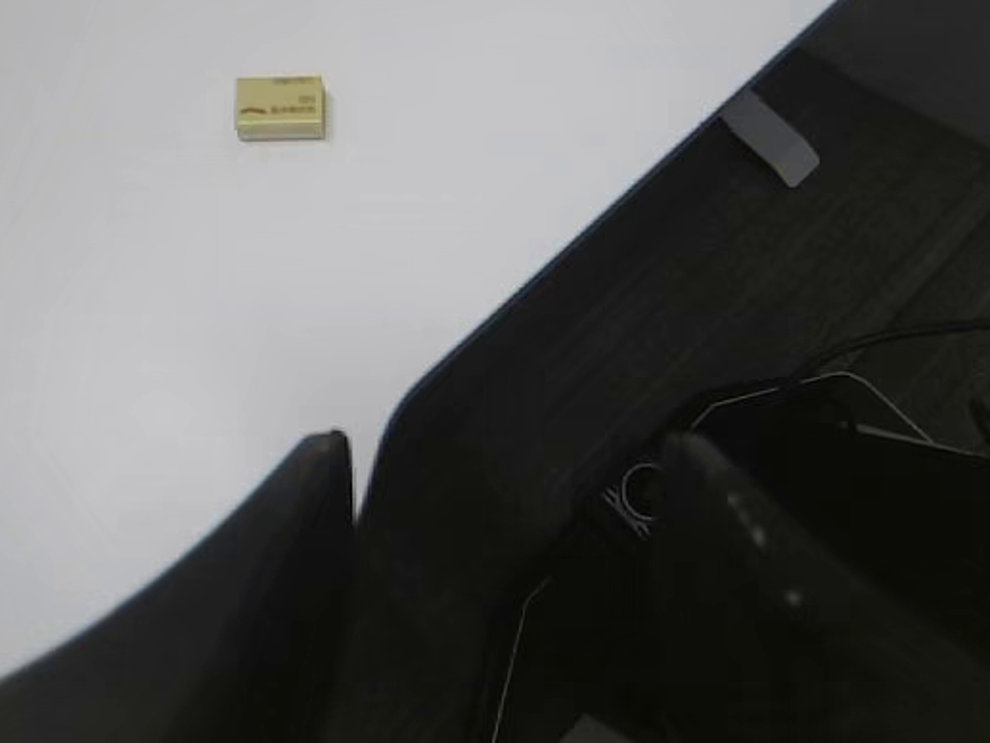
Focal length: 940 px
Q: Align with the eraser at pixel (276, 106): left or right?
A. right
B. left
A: B
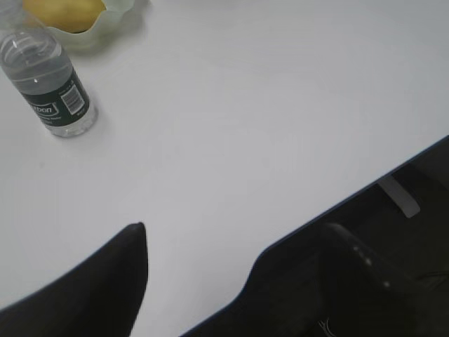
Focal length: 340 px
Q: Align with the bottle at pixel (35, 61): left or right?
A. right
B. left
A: B
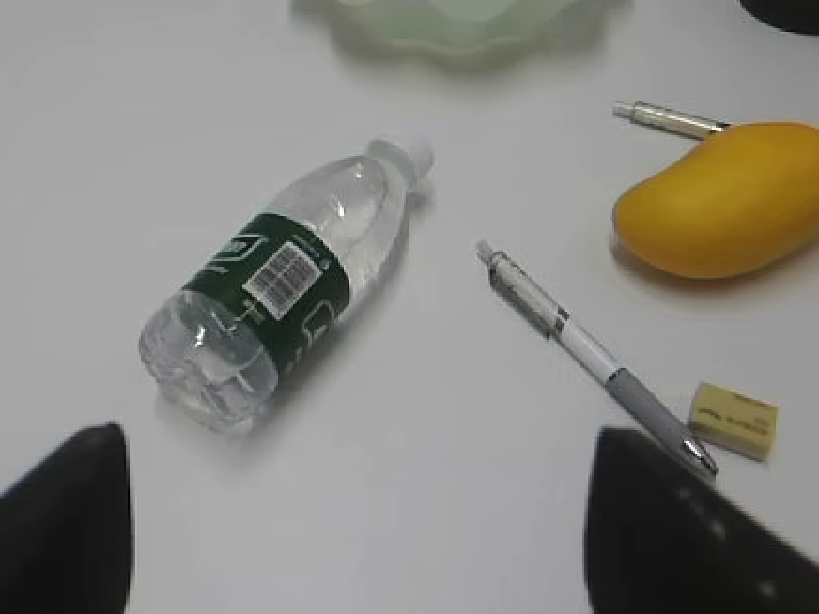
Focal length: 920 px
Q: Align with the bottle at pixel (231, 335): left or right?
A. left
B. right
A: A
